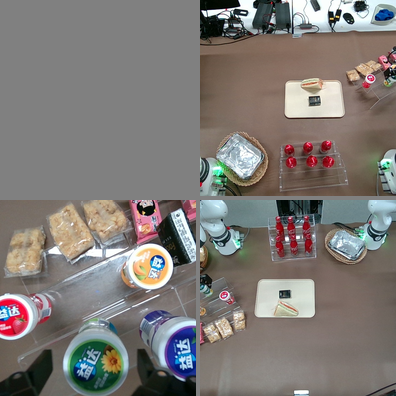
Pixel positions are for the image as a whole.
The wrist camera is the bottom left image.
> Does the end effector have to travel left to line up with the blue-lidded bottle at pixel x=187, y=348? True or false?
false
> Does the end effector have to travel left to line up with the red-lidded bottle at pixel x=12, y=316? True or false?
true
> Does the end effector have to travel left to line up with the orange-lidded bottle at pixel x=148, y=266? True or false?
false
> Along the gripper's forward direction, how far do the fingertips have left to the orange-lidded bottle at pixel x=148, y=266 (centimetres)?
about 5 cm
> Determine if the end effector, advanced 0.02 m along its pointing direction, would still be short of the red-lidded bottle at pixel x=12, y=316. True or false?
true
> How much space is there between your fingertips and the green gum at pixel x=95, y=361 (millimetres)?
about 23 mm
